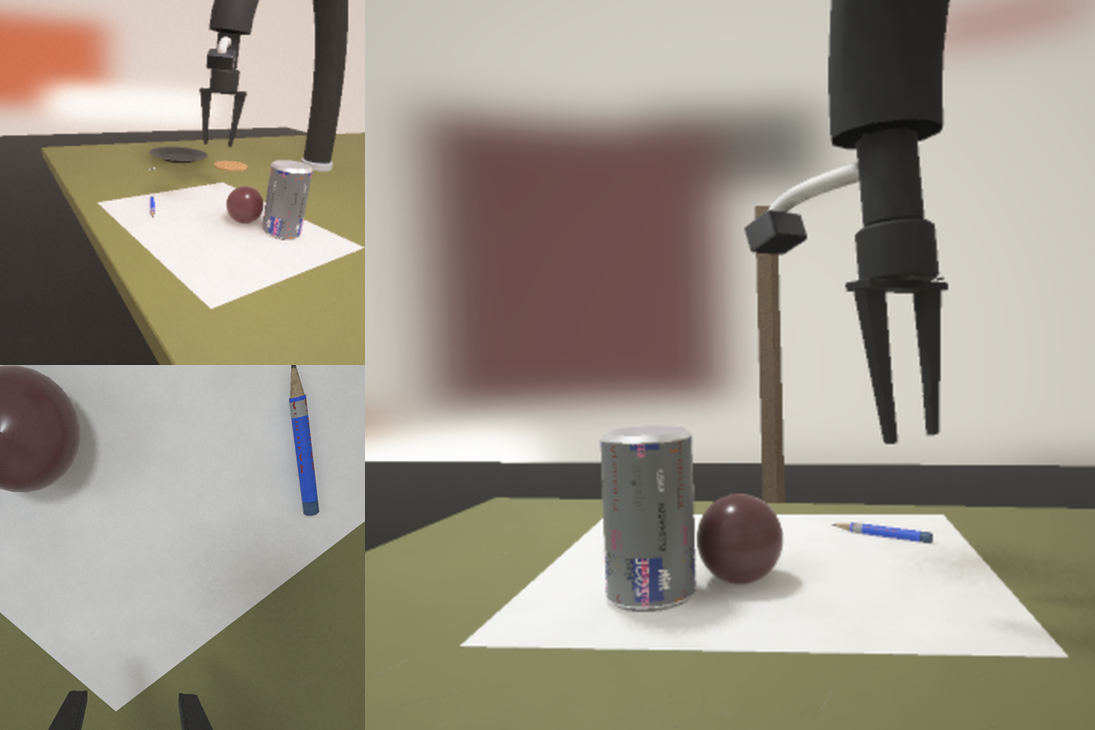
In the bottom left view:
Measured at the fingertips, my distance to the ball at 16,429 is 14 centimetres.
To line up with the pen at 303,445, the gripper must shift right.
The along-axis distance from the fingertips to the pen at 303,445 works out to 10 centimetres.
